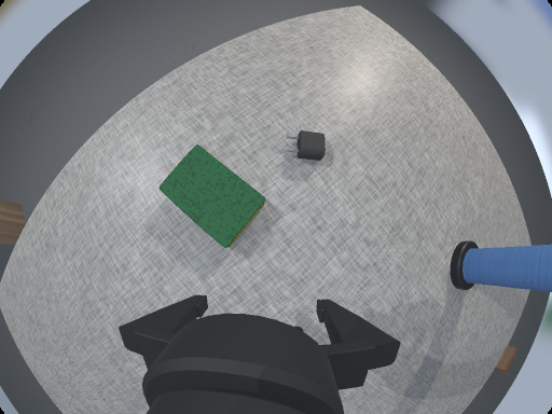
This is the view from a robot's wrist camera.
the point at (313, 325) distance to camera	23.7 cm.
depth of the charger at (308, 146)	24.8 cm.
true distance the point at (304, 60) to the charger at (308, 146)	19.0 cm.
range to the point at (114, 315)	20.9 cm.
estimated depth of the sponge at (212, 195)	21.9 cm.
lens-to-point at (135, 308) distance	21.5 cm.
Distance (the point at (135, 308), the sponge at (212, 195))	18.9 cm.
